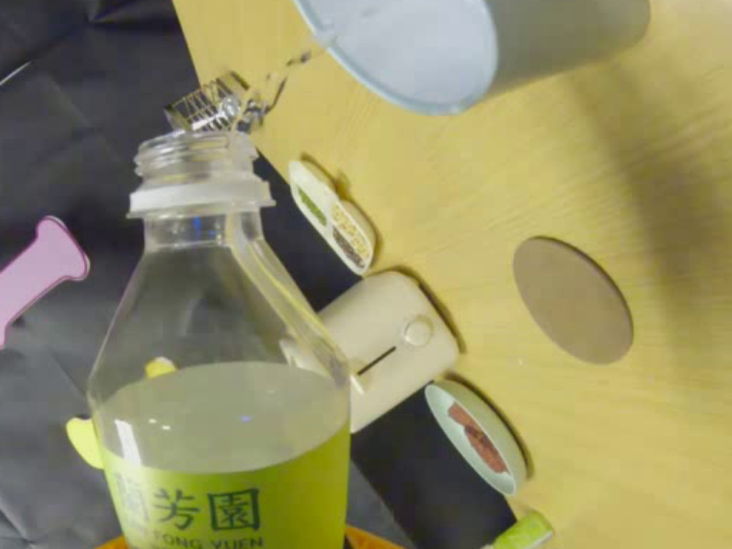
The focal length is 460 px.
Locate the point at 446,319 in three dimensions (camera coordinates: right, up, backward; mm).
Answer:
(88, -53, -492)

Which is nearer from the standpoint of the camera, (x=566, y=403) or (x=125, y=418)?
(x=125, y=418)

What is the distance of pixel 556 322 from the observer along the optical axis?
0.313 metres

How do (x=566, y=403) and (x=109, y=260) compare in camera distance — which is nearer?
(x=566, y=403)

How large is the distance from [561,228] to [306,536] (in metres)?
0.226

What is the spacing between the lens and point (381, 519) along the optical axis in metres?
0.724

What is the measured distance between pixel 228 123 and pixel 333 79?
0.706ft

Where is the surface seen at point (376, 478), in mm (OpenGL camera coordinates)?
(35, -397, -727)

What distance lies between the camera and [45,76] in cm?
70.8

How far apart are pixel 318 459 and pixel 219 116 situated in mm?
518

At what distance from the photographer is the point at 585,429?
347 mm

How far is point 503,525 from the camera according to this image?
29.59 inches

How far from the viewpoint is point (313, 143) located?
19.96 inches

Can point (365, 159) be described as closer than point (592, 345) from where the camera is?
No

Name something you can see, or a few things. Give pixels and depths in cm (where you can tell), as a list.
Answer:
- cream box [389,340]: 44.9 cm
- wooden table [718,391]
- round brown coaster [572,300]: 28.0 cm
- small dish [476,436]
- bottle [222,448]: 7.8 cm
- green-capped pen [503,548]: 50.3 cm

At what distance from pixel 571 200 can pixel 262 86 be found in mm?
393

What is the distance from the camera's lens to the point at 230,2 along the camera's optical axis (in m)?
0.353

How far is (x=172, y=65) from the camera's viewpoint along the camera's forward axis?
757 millimetres
